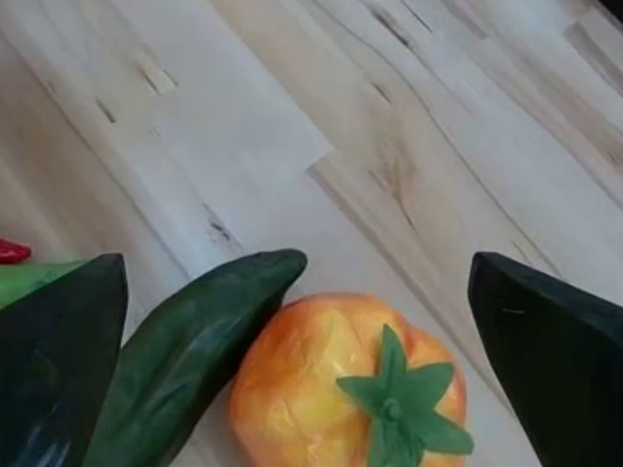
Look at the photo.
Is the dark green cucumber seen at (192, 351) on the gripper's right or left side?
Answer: left
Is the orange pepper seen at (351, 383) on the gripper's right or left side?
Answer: right
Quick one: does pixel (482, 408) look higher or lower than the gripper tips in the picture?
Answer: lower
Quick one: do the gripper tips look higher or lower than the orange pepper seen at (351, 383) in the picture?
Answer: higher
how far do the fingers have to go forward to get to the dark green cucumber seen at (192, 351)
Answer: roughly 69 mm
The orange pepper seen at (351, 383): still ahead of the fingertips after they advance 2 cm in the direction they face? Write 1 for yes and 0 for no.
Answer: 1
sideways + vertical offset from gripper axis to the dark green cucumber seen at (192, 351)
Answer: 33 mm left, 71 mm down
